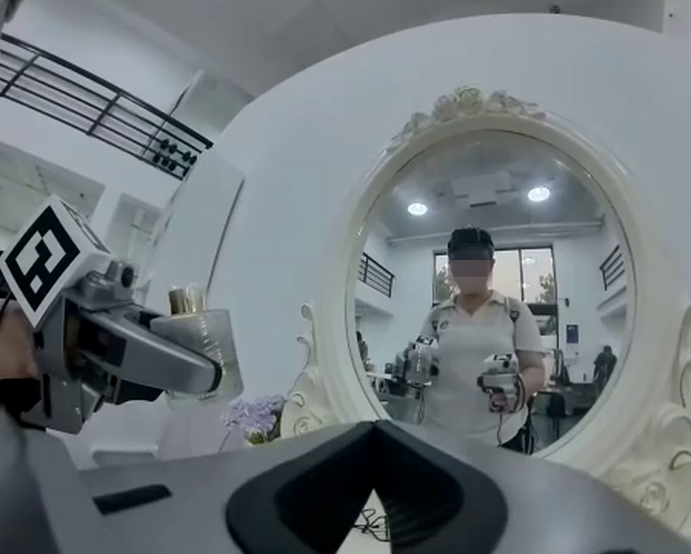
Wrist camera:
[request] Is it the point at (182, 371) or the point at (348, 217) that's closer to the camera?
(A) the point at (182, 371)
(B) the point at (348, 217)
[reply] (A)
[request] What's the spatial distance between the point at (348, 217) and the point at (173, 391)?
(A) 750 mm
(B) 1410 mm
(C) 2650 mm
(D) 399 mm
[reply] (D)
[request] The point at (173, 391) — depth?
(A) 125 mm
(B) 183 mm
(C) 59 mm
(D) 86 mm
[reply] (A)
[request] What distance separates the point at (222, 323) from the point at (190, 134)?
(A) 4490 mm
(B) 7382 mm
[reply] (A)
